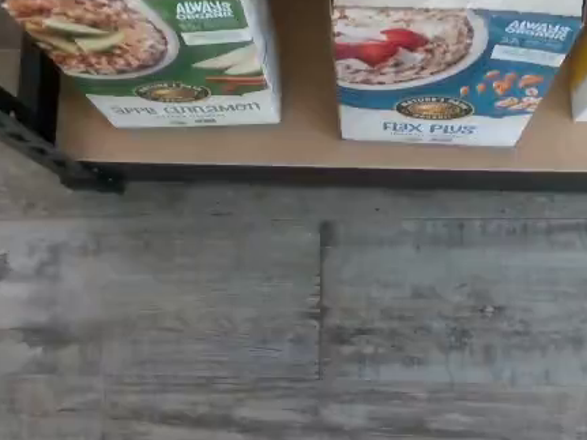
### Where along the depth axis is the point at (x=548, y=425), counting from the camera (cm)? Digits only.
63.6

### Could you work out the distance between the point at (x=507, y=319) and the blue box located at (x=456, y=33) (cm)? Digits only.
29.5

### depth from camera for the blue box located at (x=456, y=33)
In cm, please. Digits only.
43.3

### Estimate how far the point at (x=244, y=277) lies from the point at (x=96, y=399) in the physical scene. In cm, please. Digits only.
15.9

### Compute the depth of the point at (x=19, y=241) in camera coordinates. In cm, please. Digits only.
70.8

### So how far is the point at (x=548, y=425) from the point at (x=297, y=375) (cm)? Digits only.
20.1

### please estimate depth for the point at (x=128, y=194)
In cm, please. Digits only.
70.5

